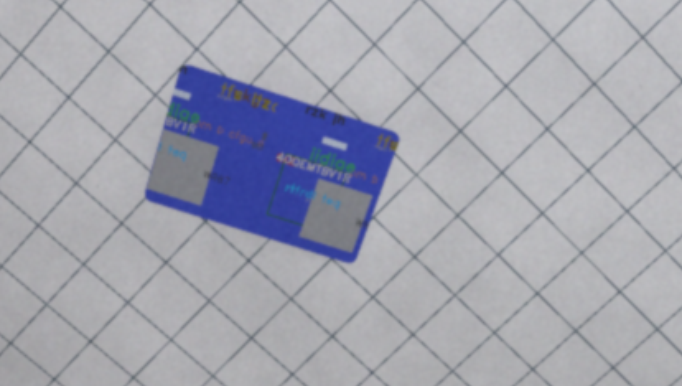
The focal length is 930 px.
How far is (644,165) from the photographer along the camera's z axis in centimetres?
36.5

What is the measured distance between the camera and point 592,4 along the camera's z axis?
0.351 m

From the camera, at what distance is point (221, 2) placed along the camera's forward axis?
342 mm

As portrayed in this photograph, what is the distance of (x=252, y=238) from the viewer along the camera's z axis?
362mm

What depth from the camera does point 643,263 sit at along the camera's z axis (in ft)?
1.226

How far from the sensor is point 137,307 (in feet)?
1.197

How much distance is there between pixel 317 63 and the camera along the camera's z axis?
0.349 meters

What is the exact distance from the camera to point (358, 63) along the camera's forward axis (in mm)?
350

